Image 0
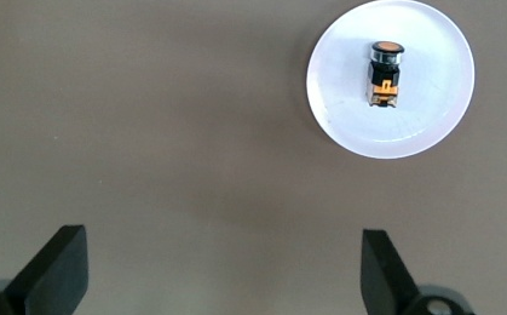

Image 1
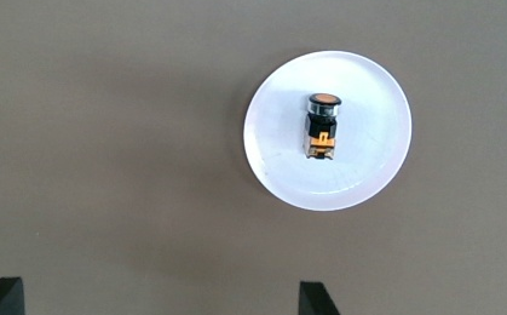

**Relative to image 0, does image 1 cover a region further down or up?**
up

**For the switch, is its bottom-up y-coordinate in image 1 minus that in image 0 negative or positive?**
negative

